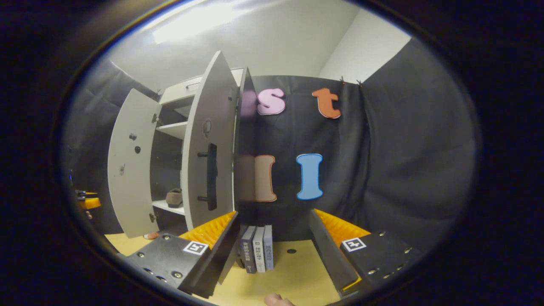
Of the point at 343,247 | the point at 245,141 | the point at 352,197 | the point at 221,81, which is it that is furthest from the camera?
the point at 352,197

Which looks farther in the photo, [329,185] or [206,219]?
[329,185]

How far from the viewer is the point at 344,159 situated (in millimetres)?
775

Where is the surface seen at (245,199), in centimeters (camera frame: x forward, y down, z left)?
(53.4, 20.6, 11.4)

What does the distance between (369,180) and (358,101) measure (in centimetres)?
66.2

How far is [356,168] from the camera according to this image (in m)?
0.76

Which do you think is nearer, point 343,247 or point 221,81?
point 343,247

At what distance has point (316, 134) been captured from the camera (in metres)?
0.81

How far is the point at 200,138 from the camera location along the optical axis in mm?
256

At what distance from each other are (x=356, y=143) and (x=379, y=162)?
0.21 meters

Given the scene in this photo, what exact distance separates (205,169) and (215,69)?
29.5 cm

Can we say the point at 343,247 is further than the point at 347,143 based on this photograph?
No

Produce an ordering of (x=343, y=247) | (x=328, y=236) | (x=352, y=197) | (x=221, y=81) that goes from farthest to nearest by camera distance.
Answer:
(x=352, y=197) → (x=221, y=81) → (x=328, y=236) → (x=343, y=247)

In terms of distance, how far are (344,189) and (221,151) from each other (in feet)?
2.46

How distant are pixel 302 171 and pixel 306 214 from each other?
12.38 inches

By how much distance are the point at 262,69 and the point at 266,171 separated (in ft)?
6.28

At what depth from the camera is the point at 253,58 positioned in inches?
58.26

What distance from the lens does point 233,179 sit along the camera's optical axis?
454mm

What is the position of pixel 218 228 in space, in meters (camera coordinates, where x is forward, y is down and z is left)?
(0.105, 0.077, 0.052)

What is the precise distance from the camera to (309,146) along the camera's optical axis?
0.80 m

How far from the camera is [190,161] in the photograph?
21.7cm

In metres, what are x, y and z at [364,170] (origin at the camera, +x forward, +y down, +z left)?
(0.759, 0.104, -0.608)

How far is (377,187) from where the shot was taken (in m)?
0.64
